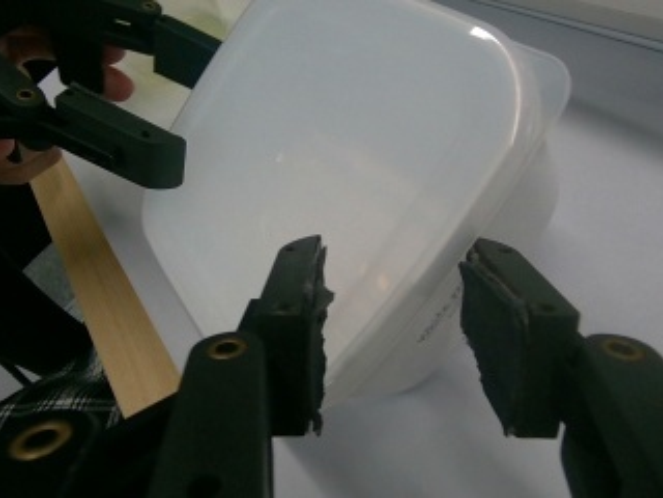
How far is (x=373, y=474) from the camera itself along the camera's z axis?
15.5 cm

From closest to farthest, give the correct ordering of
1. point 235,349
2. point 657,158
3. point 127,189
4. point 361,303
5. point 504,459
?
point 235,349 → point 361,303 → point 504,459 → point 657,158 → point 127,189

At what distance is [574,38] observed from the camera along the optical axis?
19.9 cm

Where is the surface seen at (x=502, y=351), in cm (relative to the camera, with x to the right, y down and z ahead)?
(3.0, 1.8, 7.8)

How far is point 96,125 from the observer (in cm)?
14.2

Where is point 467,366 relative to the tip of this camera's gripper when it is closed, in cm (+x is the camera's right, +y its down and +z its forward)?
(3.3, 3.5, 4.6)

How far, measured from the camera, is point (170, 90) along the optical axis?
0.325m

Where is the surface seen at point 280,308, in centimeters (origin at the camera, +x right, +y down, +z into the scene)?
(-0.8, 1.0, 7.5)

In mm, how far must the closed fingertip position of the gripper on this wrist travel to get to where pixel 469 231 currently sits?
24

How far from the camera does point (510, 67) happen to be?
99 mm

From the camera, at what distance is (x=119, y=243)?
0.269 meters

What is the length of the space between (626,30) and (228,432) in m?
0.217

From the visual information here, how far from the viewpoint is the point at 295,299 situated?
0.076 m

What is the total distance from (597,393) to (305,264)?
0.053 m

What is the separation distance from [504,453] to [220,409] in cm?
11.8

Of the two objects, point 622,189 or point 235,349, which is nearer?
point 235,349

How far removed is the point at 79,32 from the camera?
198mm

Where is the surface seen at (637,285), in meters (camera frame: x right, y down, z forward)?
(0.103, 0.012, 0.145)

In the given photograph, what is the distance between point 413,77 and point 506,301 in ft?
0.230

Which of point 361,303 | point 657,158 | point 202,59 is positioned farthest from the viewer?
point 202,59

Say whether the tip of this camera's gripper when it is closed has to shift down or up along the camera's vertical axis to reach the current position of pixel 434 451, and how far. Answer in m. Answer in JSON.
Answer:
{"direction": "down", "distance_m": 0.062}

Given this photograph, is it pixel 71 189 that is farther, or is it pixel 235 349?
pixel 71 189

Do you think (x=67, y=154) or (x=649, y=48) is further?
(x=67, y=154)

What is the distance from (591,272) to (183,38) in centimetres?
19.0

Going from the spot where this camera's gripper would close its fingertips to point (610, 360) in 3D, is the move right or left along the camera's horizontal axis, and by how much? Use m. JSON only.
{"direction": "right", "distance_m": 0.025}

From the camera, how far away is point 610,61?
187mm

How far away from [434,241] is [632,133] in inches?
5.02
